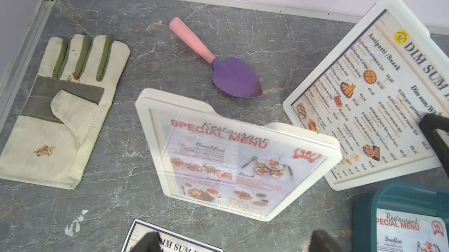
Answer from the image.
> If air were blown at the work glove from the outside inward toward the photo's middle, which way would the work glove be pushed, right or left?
Right.
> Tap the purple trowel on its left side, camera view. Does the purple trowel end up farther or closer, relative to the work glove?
Farther.
